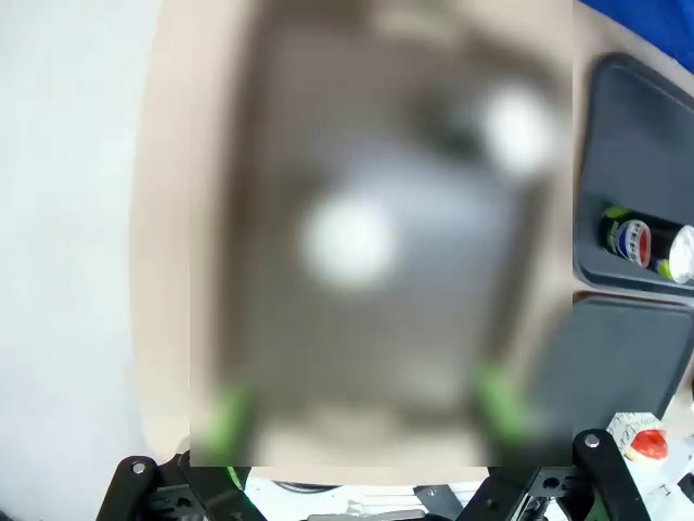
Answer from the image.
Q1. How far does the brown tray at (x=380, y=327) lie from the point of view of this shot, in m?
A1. 0.369 m.

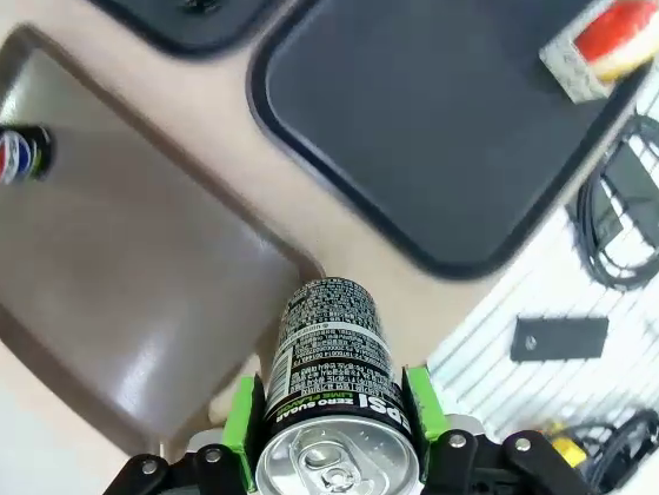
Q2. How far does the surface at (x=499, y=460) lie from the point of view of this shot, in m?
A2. 0.089 m.

